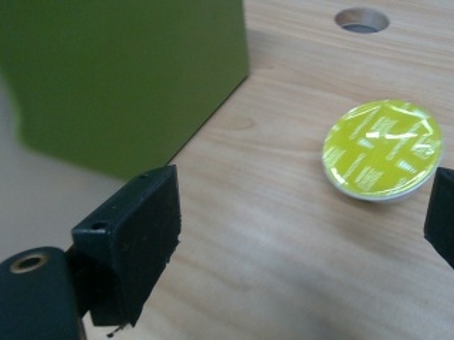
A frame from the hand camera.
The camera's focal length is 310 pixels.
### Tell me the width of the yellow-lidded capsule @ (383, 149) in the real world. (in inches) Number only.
2.3

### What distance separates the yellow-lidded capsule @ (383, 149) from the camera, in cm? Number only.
15.9

